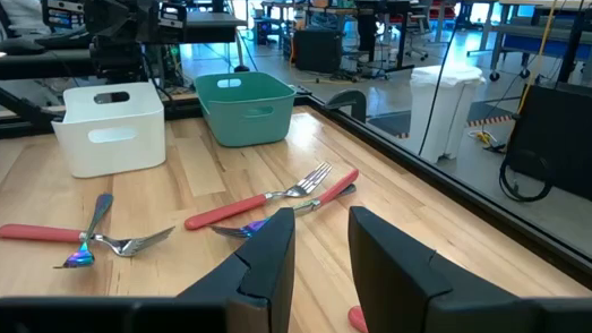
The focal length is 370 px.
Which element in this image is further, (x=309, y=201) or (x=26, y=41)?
(x=26, y=41)

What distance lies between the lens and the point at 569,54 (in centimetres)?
281.2

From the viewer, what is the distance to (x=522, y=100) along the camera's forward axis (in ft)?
7.111

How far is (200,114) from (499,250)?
571 millimetres

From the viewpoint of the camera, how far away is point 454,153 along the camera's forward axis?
2.560m

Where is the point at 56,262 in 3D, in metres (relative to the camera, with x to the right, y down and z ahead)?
(-0.225, 0.090, 0.341)

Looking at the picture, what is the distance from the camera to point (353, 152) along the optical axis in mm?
580

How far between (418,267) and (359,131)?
0.580 metres

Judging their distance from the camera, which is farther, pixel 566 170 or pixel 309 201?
pixel 566 170

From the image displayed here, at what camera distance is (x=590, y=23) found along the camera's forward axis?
7.804ft

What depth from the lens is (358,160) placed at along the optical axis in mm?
554

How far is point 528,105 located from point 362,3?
2727 millimetres

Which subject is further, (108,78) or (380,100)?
(380,100)

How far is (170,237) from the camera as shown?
1.240ft

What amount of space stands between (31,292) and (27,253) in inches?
2.39

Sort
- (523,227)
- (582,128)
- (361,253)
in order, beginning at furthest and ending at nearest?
(582,128)
(523,227)
(361,253)

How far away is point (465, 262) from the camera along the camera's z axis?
35.2 centimetres

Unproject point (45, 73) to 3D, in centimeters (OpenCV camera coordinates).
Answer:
(-69.9, -26.1, 100.1)

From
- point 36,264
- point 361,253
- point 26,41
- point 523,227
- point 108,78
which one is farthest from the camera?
point 26,41

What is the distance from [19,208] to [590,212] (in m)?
2.434

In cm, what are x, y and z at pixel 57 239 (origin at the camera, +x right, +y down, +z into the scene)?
(-23.9, 7.3, 36.3)

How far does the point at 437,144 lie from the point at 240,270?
8.362 feet

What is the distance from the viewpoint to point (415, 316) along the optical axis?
0.204ft
